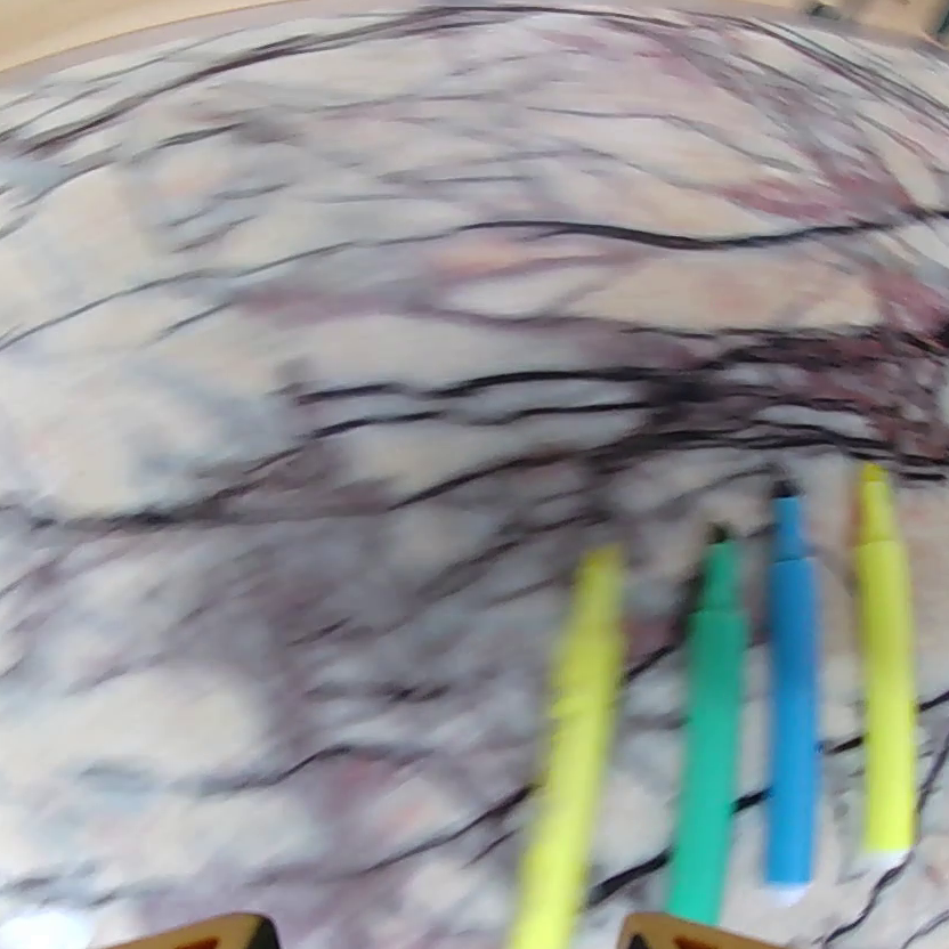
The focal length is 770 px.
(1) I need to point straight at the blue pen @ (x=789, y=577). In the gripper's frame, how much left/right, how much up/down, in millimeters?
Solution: To line the gripper up with the blue pen @ (x=789, y=577) in its own frame, it should move 93 mm to the right and 23 mm down.
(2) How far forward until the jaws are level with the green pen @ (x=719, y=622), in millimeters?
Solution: About 104 mm.
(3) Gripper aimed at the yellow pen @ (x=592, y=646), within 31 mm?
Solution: no
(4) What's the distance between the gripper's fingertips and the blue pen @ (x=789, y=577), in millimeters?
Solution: Looks like 148 mm.
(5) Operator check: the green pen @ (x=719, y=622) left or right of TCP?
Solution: For the green pen @ (x=719, y=622), it's right.
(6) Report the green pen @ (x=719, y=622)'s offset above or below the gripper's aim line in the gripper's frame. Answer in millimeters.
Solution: The up/down move of the end effector in its own frame that lines it up with the green pen @ (x=719, y=622) is 32 mm down.
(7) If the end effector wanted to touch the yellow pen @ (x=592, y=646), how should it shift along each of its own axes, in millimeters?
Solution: Shift 35 mm to the right, 36 mm down and 102 mm forward.
